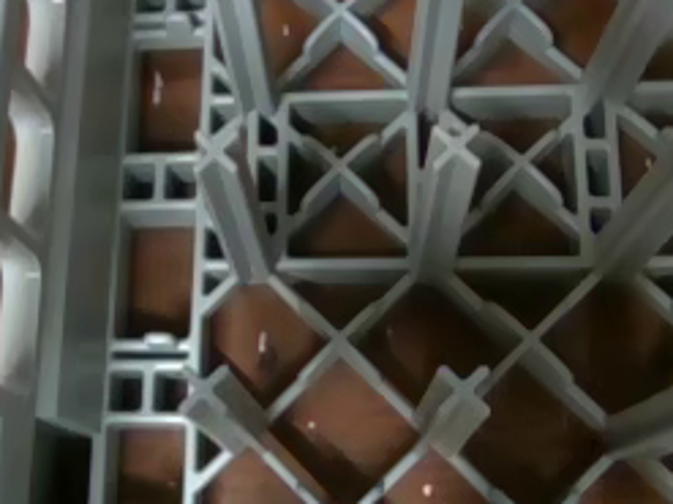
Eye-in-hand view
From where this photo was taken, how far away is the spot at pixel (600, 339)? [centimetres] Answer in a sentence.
The z-distance from the camera to the spot at pixel (600, 339) is 27.0 cm.

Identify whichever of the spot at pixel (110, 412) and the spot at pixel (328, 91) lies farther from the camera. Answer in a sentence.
Out of the spot at pixel (110, 412) and the spot at pixel (328, 91), the one further from the camera is the spot at pixel (328, 91).

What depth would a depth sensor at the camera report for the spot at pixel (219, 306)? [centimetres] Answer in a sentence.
The z-distance from the camera to the spot at pixel (219, 306) is 27.0 cm.

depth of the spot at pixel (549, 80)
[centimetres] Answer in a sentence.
The spot at pixel (549, 80) lies at roughly 29.2 cm from the camera.

